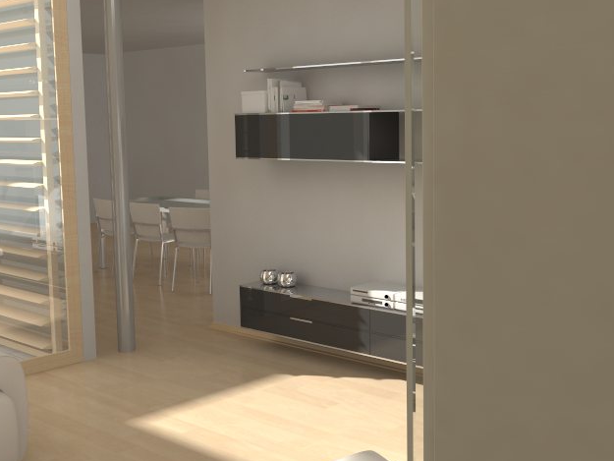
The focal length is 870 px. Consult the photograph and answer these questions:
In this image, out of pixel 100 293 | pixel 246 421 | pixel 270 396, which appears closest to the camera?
pixel 246 421

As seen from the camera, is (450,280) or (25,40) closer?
(450,280)

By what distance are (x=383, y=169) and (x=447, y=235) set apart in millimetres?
5199

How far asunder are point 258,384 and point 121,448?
1.19 m

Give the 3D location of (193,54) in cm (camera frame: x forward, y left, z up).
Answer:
(1257, 165, 254)

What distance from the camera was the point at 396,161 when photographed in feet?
16.7

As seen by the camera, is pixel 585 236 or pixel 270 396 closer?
pixel 585 236

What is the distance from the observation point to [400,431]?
4533mm

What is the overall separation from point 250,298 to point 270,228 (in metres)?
0.55

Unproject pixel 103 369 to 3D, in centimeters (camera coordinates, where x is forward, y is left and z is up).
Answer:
(579, 134, -91)

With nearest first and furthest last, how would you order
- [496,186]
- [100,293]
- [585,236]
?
[585,236] < [496,186] < [100,293]

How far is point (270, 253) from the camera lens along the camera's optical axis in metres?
6.35

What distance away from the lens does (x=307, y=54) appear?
589 cm

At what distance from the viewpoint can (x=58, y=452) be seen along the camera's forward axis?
4347 mm

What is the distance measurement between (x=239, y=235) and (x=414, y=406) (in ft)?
20.3

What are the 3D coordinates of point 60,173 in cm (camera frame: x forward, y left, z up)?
(575, 162, 38)

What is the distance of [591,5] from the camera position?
1.06ft

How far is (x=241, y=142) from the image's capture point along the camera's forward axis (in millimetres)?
5999

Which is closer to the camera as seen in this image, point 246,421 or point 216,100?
point 246,421

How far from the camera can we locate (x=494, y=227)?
0.36 metres

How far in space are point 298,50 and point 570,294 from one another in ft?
18.9

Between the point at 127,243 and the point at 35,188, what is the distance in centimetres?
77

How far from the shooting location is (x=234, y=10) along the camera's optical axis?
250 inches
